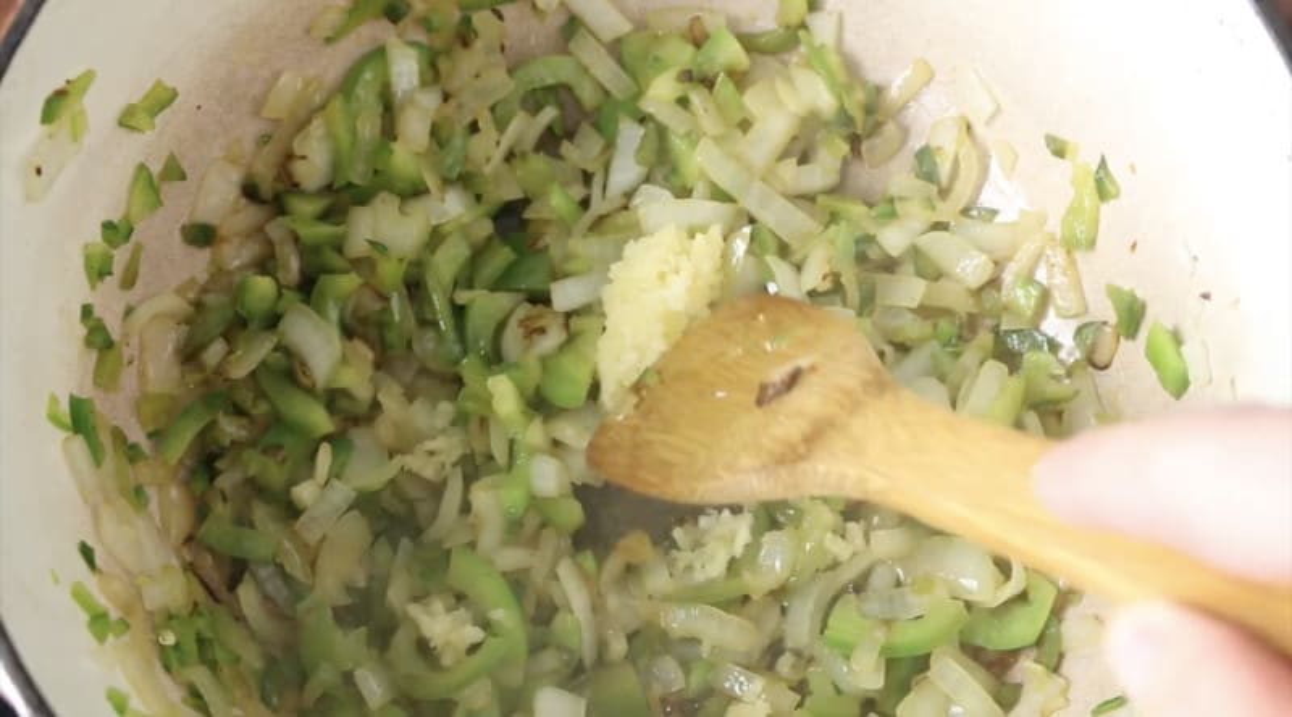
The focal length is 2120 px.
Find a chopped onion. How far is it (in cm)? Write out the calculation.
Pixel: (756, 196)
Edges: (696, 149), (813, 238)
Apparent size = √((813 − 696)² + (238 − 149)²) = 147 px
Actual size ≈ 2.9 cm
Depth = focal length × actual size / apparent size = 2120 × 2.9 / 147 = 41.8 cm
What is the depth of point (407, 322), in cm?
41.3
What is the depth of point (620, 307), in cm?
40.9
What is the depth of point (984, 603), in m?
0.399
